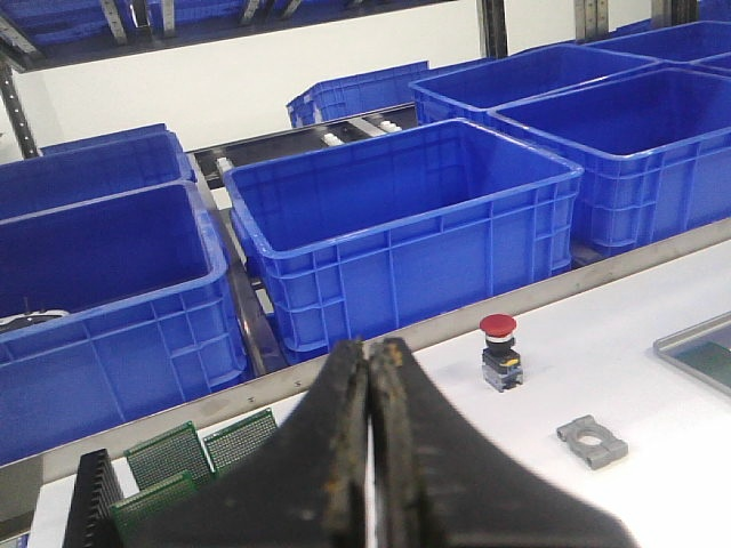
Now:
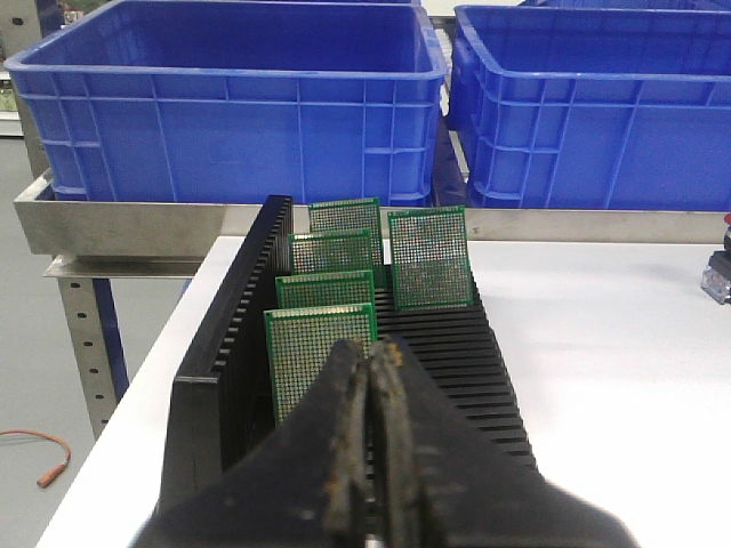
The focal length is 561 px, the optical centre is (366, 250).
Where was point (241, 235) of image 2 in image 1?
[68, 477]
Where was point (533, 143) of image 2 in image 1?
[321, 299]
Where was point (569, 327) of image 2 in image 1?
hidden
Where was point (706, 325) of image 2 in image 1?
[495, 417]
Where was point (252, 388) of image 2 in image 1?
out of view
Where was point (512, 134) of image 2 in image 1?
[300, 297]
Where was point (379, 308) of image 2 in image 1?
hidden
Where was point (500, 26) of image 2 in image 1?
[268, 178]
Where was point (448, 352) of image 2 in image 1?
out of view
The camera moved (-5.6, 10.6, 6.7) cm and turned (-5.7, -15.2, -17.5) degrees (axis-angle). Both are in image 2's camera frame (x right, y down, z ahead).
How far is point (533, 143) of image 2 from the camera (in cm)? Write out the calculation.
In image 1: (321, 299)
Lens distortion: small
With the camera's turn undone = (321, 299) rotated by (5.7, 15.2, 17.5) degrees = (464, 251)
Parallax in y = 251 − 143 = 108 px
Pixels from centre = 251 − 250 = 1 px
Depth = (focal length × move down − pixels from centre × move ahead) ÷ parallax = (561 × 10.6 − 1 × 6.7) ÷ 108 = (5946.6 − 6.7) ÷ 108 = 5939.9 ÷ 108 = 55.0 cm
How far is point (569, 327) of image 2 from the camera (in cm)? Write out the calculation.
In image 1: hidden, so can't triangulate
Estimated depth ≈ 47.5 cm
